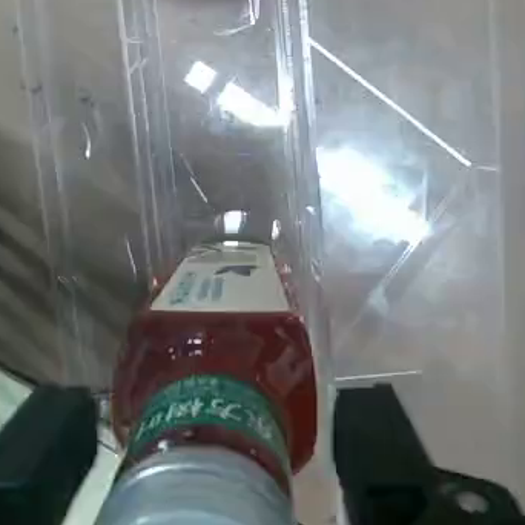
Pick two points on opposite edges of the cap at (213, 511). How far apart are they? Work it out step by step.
Actual size ≈ 3.6 cm
Edges: (100, 511), (292, 511)
Size in the image = 292 - 100 = 192 px
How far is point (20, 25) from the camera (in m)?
0.362
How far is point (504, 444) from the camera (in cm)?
39.4
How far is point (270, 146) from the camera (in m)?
0.369
